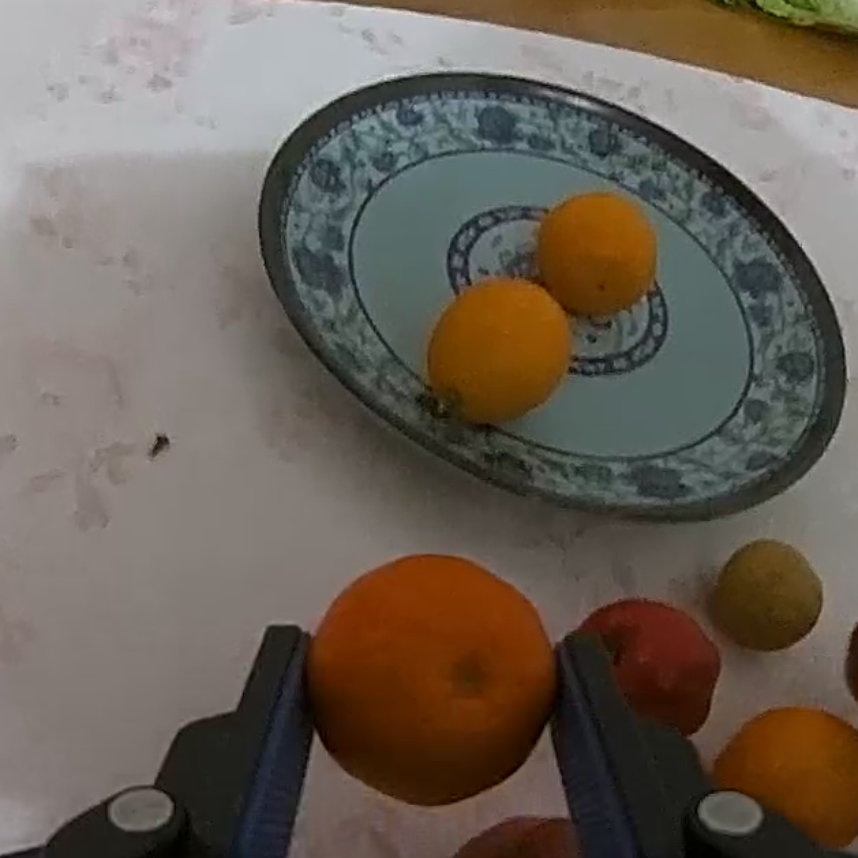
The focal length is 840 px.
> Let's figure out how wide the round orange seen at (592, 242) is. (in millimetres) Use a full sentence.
To grasp the round orange seen at (592, 242), the gripper must open about 33 mm.
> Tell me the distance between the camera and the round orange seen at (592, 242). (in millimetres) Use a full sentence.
The distance from the camera to the round orange seen at (592, 242) comes out to 215 mm.
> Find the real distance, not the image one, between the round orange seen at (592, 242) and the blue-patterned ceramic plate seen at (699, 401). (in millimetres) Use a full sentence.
Measured point to point, the round orange seen at (592, 242) and the blue-patterned ceramic plate seen at (699, 401) are 53 mm apart.
